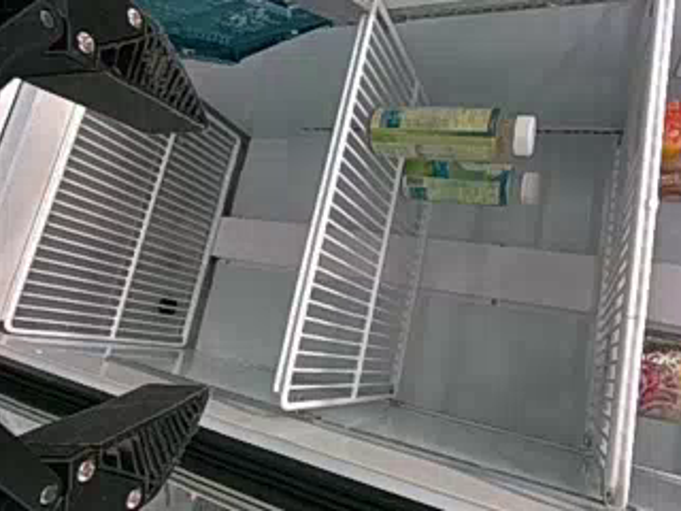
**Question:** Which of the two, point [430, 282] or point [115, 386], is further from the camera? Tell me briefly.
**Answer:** Point [430, 282], I'd say.

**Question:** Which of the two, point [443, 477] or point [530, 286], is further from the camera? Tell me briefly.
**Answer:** Point [530, 286], I'd say.

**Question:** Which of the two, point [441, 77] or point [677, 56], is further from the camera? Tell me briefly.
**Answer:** Point [441, 77], I'd say.

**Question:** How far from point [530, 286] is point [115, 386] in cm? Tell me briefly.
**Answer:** About 56 centimetres.

